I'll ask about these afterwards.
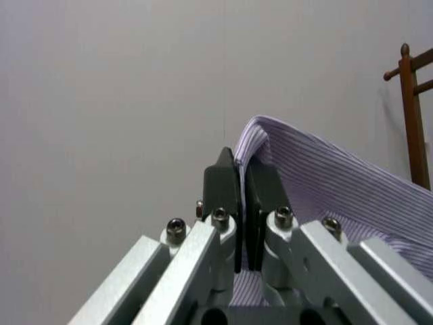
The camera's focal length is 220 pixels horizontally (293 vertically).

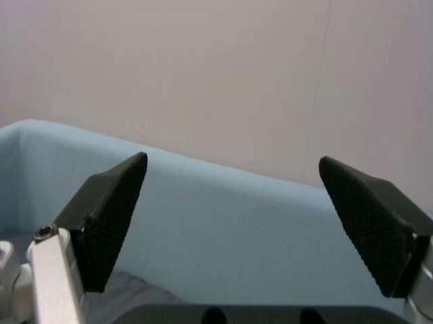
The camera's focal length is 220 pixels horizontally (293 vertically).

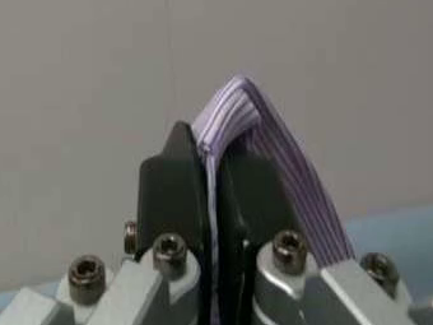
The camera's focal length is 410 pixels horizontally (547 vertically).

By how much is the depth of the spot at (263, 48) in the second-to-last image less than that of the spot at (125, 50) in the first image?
0.29 m
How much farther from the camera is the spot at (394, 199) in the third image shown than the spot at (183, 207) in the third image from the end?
0.14 m
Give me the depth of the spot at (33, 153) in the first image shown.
About 0.69 m
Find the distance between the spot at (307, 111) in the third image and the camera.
About 0.85 m
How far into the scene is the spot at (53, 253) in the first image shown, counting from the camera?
About 0.64 m
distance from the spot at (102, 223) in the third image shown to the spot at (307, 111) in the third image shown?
About 0.43 m
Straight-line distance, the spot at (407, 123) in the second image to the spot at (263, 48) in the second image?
About 0.31 m
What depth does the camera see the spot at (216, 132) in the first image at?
About 0.83 m
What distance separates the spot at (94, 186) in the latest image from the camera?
About 0.72 m
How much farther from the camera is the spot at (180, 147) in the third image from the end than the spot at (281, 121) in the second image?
0.30 m
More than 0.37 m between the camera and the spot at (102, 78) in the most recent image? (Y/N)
Y
